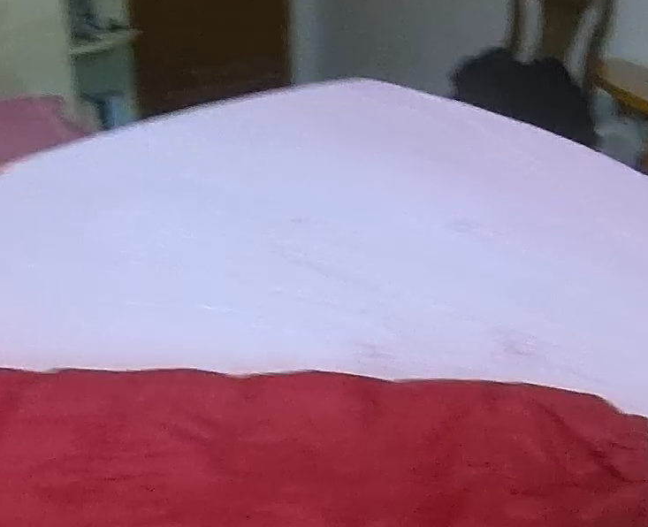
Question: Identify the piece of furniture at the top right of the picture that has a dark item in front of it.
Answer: It is a wooden chair.

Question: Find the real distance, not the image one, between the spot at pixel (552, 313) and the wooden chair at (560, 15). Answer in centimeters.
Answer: 182.5

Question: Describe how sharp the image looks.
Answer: The image is rather soft and blurry, with little fine detail.

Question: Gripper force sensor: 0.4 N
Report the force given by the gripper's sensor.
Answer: 0.4 N

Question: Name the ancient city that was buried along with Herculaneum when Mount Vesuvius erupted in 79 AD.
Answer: Pompeii

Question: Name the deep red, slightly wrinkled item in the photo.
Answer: A red cloth

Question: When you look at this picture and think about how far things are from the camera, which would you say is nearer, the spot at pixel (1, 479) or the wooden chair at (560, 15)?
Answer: spot at pixel (1, 479)

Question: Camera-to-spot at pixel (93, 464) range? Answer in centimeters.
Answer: 23.9

